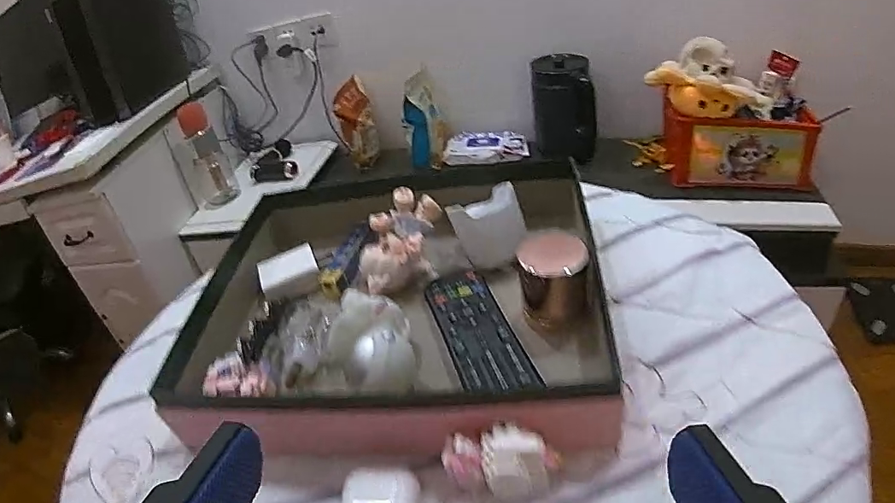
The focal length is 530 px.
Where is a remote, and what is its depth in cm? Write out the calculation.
Location: (492, 361)
Opposite edges: (450, 355), (507, 322)
Size in pixels = sqrt((507 - 450)^2 + (355 - 322)^2) = 66 px
Physical size ≈ 4.2 cm
Depth = focal length * physical size / size in pixels = 530 * 4.2 / 66 = 33.7 cm
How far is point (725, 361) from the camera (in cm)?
30.1
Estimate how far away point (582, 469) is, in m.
0.269
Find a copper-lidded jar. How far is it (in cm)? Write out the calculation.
Location: (553, 260)
Opposite edges: (552, 230), (552, 328)
Size in pixels = 328 - 230 = 98 px
Physical size ≈ 6.4 cm
Depth = focal length * physical size / size in pixels = 530 * 6.4 / 98 = 34.6 cm
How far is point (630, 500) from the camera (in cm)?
24.8
